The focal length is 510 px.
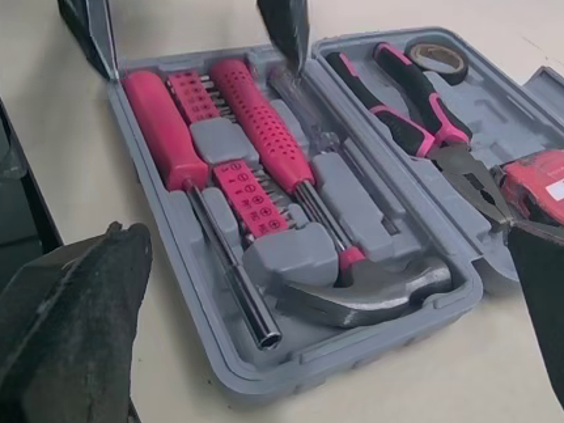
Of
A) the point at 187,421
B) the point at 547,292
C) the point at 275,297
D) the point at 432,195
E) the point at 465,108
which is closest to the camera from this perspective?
the point at 547,292

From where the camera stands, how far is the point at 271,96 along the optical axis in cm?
29.6

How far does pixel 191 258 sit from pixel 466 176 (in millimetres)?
152

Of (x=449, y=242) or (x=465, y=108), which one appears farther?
(x=465, y=108)

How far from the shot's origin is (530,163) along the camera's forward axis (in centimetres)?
27.3

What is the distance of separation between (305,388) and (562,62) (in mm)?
363

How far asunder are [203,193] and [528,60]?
0.995 feet

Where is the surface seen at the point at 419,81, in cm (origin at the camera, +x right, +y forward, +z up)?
(8.4, 30.9, 7.9)

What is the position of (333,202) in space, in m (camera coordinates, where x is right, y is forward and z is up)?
(0.024, 0.239, 0.004)

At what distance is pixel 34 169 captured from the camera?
23.6cm

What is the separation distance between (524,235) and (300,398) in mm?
119

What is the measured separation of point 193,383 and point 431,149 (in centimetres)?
17.2

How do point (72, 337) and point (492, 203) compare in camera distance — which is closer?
point (72, 337)

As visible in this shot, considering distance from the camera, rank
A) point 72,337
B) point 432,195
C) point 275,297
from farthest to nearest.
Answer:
1. point 432,195
2. point 275,297
3. point 72,337

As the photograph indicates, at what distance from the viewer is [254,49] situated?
299 millimetres

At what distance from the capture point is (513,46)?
408 millimetres

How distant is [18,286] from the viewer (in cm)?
6.9

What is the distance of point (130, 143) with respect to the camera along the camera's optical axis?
9.33 inches

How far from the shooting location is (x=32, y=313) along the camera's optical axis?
0.06m

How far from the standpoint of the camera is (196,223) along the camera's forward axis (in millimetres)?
218

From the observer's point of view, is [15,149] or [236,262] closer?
[236,262]

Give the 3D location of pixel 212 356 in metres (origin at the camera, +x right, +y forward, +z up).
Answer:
(-0.023, 0.177, -0.049)

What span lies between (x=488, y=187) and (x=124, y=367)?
0.730 feet
